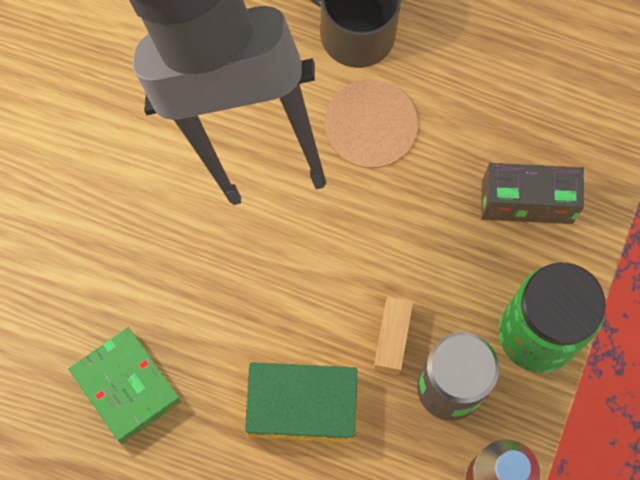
Is the coaster at pixel (x=371, y=123) located more distant from the camera compared to the can at pixel (x=457, y=376)? (yes/no)
=> yes
Now determine: the box at pixel (x=124, y=385) or the spot at (x=614, y=307), which is farther from the camera?
=> the spot at (x=614, y=307)
The block at pixel (x=393, y=335) — depth?
=> 1.34 m
Checking: how far is the box at pixel (x=124, y=385) from the can at pixel (x=457, y=376)?
=> 0.33 m
I'd like the distance from the camera to the spot at (x=133, y=330).
=> 1.36 m
